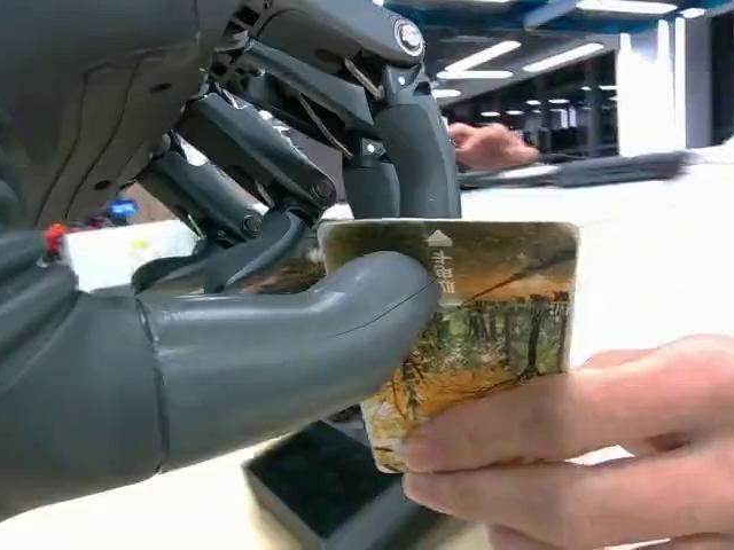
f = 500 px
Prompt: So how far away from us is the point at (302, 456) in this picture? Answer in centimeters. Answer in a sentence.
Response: I'd say 43.2 centimeters.

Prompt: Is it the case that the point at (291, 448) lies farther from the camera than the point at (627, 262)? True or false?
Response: True.

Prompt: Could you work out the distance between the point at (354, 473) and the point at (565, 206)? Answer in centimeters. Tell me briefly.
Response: Approximately 25.7 centimeters.

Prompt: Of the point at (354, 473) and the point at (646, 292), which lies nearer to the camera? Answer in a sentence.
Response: The point at (646, 292) is the nearer one.

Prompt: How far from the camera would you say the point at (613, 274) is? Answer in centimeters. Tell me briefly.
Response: Roughly 27.2 centimeters from the viewpoint.

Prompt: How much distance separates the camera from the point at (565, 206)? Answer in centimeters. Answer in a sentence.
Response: Its depth is about 25.9 centimeters.

